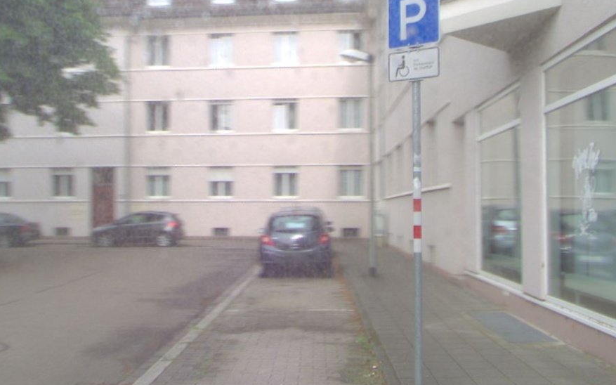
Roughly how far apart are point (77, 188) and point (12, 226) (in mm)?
4581

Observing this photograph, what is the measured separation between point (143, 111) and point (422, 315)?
82.8 ft

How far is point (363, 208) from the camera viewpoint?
32.1 m

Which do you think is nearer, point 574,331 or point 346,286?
point 574,331

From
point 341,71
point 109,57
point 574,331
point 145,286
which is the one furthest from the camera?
point 341,71

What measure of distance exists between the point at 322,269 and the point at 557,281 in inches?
306

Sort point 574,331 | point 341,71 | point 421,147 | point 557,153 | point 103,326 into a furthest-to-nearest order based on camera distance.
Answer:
point 341,71
point 421,147
point 103,326
point 557,153
point 574,331

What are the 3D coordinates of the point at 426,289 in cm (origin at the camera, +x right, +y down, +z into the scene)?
(207, 165, 1251)

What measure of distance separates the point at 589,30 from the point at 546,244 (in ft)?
8.16

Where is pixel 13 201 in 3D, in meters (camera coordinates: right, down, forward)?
(-14.35, 0.44, 32.31)

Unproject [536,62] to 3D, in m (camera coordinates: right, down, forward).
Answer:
(2.68, -1.48, 8.54)

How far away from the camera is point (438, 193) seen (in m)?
15.4

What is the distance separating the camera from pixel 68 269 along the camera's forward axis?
1716 cm

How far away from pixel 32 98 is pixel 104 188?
45.9 feet

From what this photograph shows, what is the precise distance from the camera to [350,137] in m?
32.2

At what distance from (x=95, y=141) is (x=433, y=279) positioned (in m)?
22.5

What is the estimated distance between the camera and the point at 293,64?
32.5m

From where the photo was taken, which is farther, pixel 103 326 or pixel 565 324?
pixel 103 326

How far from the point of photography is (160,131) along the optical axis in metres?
32.5

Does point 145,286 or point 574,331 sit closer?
point 574,331

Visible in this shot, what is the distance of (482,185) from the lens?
11.6 meters

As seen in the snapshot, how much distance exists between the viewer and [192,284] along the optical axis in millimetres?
13982

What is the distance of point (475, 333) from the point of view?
8148mm
